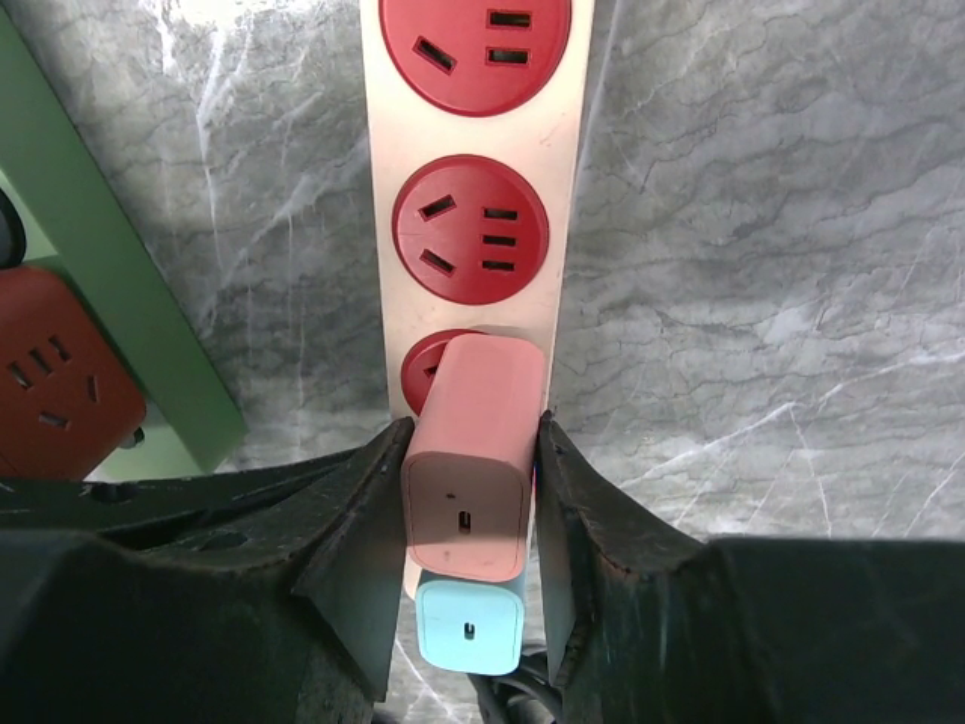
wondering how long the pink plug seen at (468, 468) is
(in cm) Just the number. 5.8
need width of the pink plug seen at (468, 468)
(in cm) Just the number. 2.6
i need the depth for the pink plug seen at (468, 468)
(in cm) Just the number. 12.2
